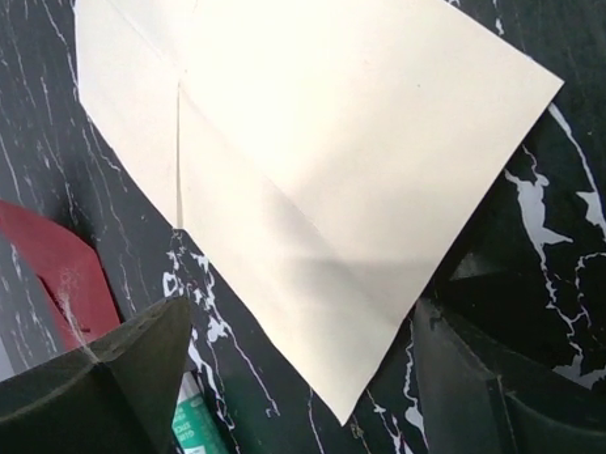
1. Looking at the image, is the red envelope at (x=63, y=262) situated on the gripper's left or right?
left
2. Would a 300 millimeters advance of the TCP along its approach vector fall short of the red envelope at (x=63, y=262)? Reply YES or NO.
NO
